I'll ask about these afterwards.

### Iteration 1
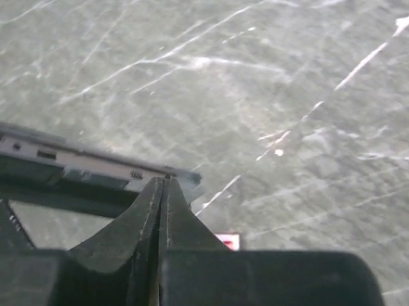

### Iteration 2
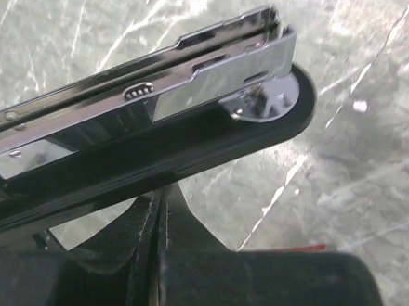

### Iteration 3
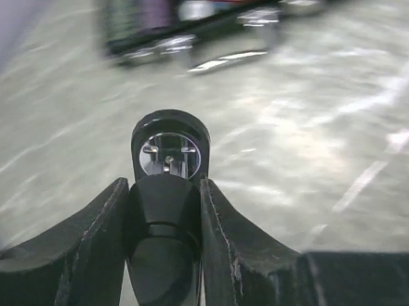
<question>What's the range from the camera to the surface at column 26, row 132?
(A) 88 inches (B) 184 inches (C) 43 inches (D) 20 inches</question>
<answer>D</answer>
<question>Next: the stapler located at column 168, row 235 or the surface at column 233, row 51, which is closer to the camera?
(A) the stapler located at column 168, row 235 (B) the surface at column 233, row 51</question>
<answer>A</answer>
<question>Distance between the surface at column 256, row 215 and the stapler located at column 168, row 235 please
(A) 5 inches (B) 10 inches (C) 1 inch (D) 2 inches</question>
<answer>B</answer>
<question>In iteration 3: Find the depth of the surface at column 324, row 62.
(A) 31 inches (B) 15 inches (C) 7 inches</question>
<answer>B</answer>
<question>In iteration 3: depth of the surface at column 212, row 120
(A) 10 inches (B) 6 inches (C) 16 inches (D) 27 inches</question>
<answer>C</answer>
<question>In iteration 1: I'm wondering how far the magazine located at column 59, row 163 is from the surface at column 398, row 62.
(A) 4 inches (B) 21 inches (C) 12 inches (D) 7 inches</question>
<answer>C</answer>
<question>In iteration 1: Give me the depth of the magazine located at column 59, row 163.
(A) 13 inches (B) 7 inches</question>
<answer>B</answer>
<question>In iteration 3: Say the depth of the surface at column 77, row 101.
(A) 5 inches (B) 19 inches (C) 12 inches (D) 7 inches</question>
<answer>B</answer>
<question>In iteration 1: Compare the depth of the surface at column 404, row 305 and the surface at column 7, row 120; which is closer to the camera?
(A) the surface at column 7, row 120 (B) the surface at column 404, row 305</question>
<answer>B</answer>
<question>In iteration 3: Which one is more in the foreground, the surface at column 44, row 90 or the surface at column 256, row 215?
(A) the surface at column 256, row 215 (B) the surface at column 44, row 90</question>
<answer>A</answer>
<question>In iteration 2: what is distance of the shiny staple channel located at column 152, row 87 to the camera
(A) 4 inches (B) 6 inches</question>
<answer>A</answer>
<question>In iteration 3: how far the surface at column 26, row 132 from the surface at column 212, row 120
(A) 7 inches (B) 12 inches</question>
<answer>B</answer>
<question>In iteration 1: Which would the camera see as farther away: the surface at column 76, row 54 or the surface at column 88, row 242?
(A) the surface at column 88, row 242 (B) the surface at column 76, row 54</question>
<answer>B</answer>
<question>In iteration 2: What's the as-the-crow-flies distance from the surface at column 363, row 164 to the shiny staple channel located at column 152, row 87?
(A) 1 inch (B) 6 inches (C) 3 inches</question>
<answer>B</answer>
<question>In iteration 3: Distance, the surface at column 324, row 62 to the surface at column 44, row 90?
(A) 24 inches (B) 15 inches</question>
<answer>B</answer>
